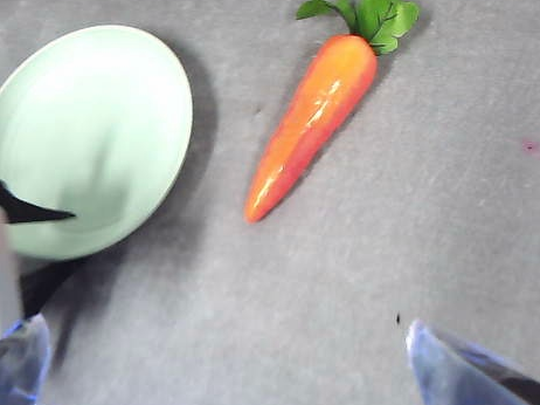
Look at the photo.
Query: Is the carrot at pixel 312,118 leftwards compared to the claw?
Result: No.
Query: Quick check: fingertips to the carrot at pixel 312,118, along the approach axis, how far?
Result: Approximately 23.5 centimetres.
